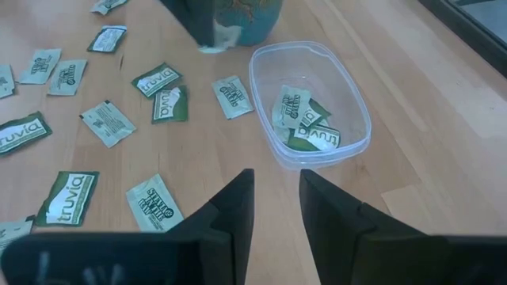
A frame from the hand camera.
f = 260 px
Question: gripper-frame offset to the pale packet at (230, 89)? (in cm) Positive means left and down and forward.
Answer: +3.9, -0.7, +21.3

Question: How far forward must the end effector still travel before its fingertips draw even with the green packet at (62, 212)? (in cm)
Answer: 9.1

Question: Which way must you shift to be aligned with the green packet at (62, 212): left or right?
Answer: left

